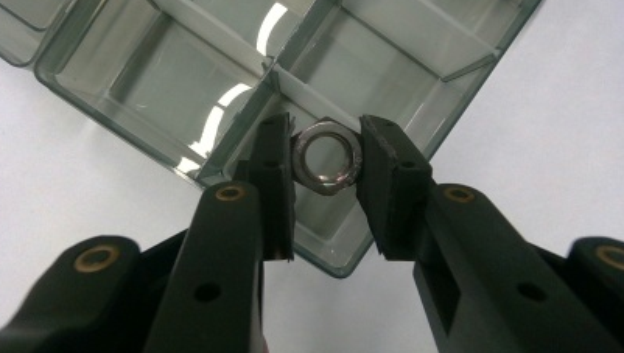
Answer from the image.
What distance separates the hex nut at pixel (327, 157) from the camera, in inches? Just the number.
6.2
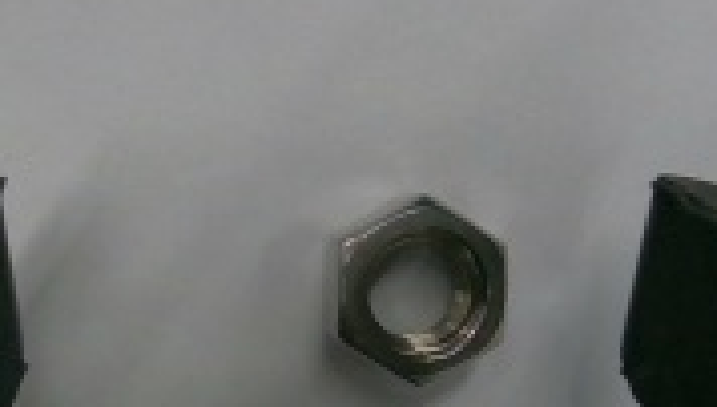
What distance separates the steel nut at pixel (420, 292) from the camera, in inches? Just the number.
4.6
